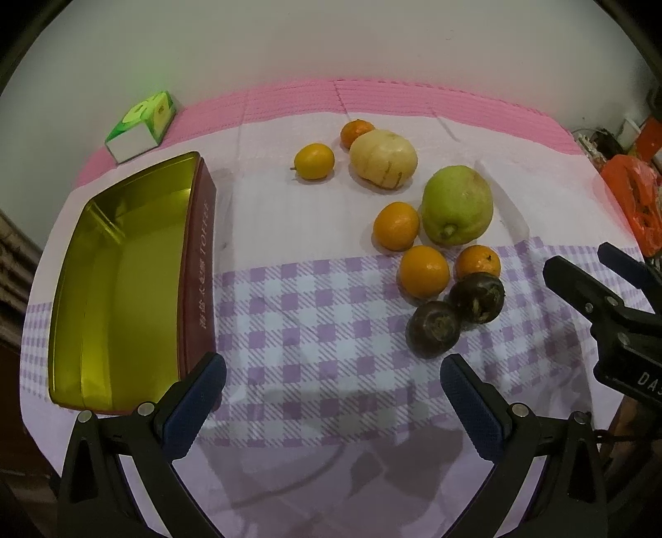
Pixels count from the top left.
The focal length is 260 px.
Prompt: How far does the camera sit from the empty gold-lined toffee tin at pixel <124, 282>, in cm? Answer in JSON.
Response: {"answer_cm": 19.1}

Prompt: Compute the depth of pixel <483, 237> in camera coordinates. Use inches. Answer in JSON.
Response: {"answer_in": 8.3}

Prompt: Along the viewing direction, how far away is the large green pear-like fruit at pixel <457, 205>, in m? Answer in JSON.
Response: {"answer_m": 0.161}

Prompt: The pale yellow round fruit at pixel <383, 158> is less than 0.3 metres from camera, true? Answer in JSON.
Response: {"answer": true}

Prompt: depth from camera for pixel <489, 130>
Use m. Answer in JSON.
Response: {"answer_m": 0.310}

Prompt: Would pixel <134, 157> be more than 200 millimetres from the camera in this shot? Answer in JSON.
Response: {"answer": true}

